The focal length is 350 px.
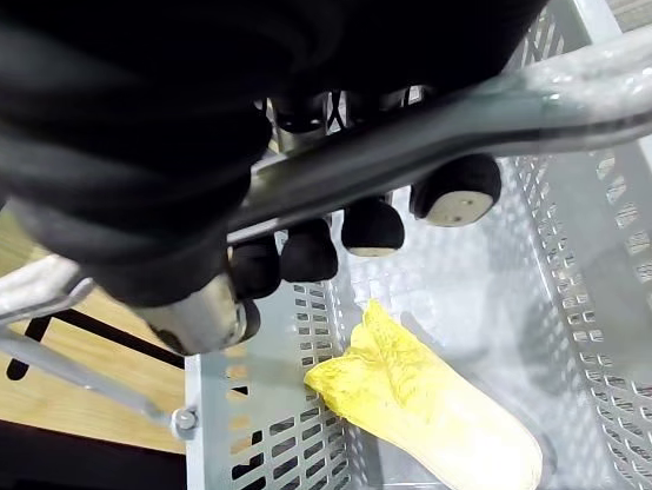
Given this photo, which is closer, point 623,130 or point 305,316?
point 623,130

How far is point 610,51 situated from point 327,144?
54 mm

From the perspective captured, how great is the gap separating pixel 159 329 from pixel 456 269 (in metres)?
0.310

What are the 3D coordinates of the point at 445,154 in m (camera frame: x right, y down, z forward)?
(0.025, -0.019, 0.076)

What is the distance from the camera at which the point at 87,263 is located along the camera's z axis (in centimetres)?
6.1

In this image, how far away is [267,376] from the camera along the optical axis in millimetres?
258

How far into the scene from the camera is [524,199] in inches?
13.27

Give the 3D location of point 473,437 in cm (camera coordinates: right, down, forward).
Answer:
(10.8, 14.2, 26.5)

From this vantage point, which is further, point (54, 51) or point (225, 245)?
point (225, 245)

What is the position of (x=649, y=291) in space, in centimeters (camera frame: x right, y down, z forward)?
(15.6, 2.3, 18.0)

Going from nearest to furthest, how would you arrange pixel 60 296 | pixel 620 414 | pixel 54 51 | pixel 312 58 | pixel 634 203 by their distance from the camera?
1. pixel 54 51
2. pixel 312 58
3. pixel 60 296
4. pixel 634 203
5. pixel 620 414

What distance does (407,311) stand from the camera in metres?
0.353

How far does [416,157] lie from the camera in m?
0.076

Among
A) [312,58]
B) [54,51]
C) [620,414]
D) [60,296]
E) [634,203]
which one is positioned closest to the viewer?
[54,51]

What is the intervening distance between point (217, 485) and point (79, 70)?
219mm

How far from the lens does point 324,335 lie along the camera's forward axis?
0.346m

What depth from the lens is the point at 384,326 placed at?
311mm

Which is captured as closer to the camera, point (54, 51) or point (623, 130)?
point (54, 51)

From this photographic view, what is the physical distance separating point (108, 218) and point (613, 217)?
23.0 centimetres

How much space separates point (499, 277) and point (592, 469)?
0.158 metres

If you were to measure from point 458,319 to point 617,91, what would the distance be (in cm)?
29.5

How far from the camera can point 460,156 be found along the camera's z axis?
77 millimetres

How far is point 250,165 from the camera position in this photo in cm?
6.2
